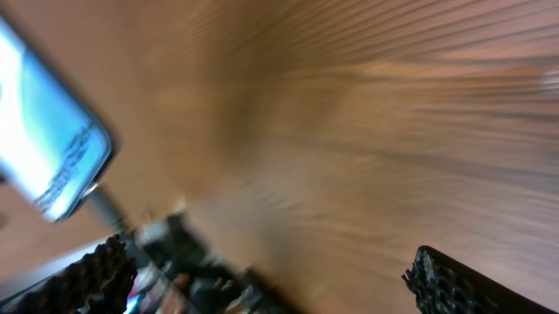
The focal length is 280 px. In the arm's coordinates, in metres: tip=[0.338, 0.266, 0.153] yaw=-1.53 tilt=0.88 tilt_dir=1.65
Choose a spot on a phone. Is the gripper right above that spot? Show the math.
Phone: pixel (57, 145)
Spot straight below the gripper: (468, 140)
Offset right in the picture ≈ -0.105 m
Offset up in the picture ≈ 0.019 m
Picture right, in the arm's axes = (cos(yaw), sin(yaw)) = (cos(-1.53), sin(-1.53)) = (0.041, -0.999)
Picture up, in the arm's axes = (-sin(yaw), cos(yaw)) = (0.999, 0.041)
Move = offset right * picture right + offset up * picture up = -0.105 * (0.041, -0.999) + 0.019 * (0.999, 0.041) = (0.015, 0.106) m
Target = tip + move = (0.338, 0.266) + (0.015, 0.106) = (0.353, 0.372) m
Distance to move = sqrt(0.015^2 + 0.106^2) = 0.107 m
Lined up (within 0.02 m)? 0.107 >= 0.02, so no
